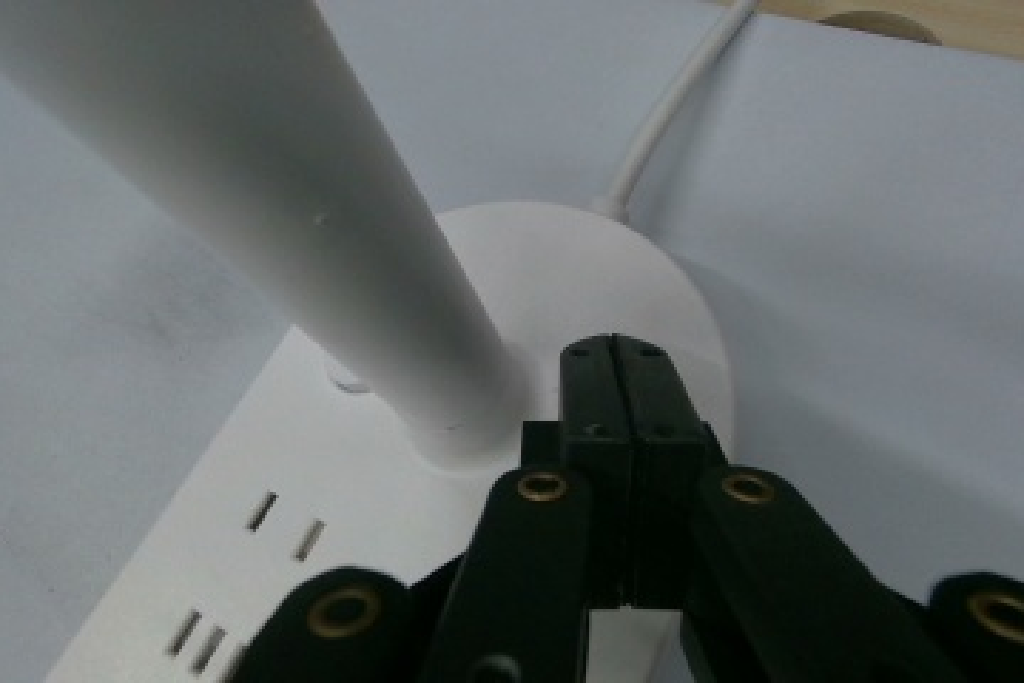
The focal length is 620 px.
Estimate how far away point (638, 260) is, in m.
0.130
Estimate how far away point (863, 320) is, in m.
0.144
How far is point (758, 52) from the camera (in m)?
0.187
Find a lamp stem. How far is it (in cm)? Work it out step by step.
Pixel: (268, 186)
Opposite edges: (209, 241), (353, 80)
Size in the image = sqrt((353 - 209)^2 + (241 - 80)^2) = 216 px
Physical size ≈ 2.0 cm
Depth = focal length * physical size / size in the image = 620 * 2.0 / 216 = 5.7 cm
